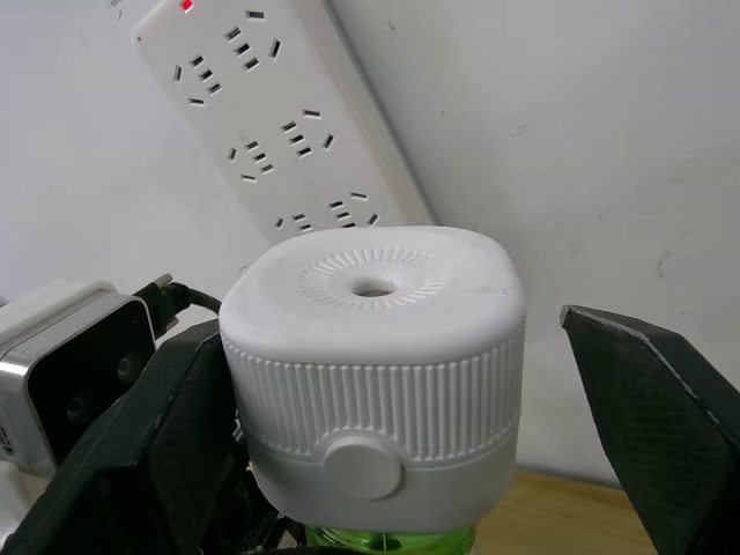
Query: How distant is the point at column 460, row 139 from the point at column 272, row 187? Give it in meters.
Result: 0.089 meters
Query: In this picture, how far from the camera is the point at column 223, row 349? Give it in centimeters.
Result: 8.4 centimeters
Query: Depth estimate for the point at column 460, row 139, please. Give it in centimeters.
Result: 19.6 centimeters
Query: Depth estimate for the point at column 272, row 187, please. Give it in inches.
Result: 8.4 inches
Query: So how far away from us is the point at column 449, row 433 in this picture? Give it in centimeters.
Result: 7.2 centimeters
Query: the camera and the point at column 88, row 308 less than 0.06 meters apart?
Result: no
